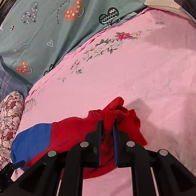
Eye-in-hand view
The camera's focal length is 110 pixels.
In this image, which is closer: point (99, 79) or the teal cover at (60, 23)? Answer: point (99, 79)
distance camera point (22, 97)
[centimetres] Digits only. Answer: 81.5
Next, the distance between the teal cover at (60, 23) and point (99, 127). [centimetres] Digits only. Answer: 72.0
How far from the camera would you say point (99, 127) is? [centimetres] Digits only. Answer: 10.9
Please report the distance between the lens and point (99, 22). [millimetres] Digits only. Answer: 572
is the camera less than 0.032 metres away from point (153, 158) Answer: Nope.
